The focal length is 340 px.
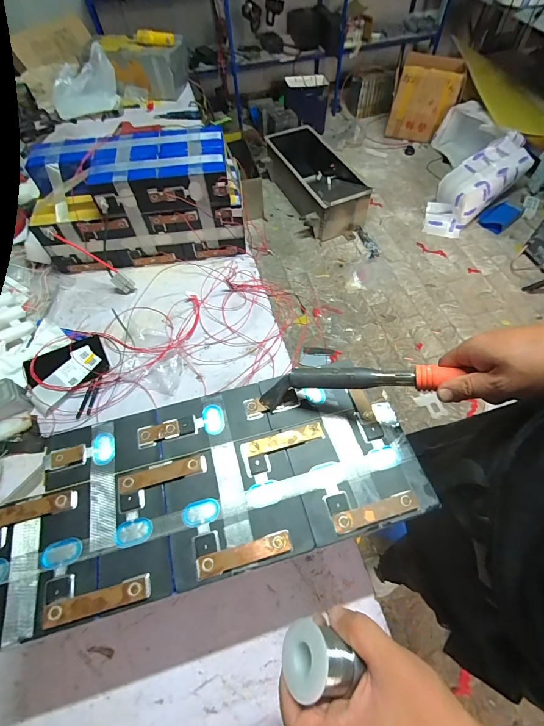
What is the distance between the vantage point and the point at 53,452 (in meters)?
0.447

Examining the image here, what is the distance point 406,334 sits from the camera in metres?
1.617

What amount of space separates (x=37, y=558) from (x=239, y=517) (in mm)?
230

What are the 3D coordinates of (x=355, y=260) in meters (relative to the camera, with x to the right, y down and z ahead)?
(0.461, -0.569, 1.882)

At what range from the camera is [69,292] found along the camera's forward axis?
860mm

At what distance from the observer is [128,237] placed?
32.53 inches

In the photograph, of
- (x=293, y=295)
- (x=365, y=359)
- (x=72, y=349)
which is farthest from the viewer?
(x=293, y=295)

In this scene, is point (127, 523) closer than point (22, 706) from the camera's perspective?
Yes

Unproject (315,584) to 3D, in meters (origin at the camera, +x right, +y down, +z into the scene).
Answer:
(0.069, 0.349, 0.537)

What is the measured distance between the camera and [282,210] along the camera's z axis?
7.029 feet

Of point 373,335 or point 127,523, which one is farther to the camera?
point 373,335

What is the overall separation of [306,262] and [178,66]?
100.7 centimetres

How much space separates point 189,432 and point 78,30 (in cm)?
196.2

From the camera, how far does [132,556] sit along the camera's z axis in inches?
15.11

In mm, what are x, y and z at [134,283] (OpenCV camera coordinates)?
(-344, -199, 851)

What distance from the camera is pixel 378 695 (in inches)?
10.26

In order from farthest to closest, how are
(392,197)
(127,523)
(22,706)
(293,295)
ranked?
(392,197)
(293,295)
(22,706)
(127,523)

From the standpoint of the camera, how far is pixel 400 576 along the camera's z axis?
997mm

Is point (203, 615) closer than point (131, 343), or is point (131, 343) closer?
point (203, 615)

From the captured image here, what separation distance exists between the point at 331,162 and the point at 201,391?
1.972 m

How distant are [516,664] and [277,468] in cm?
27.5

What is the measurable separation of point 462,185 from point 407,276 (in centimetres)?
60.6

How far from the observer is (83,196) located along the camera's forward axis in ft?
2.595
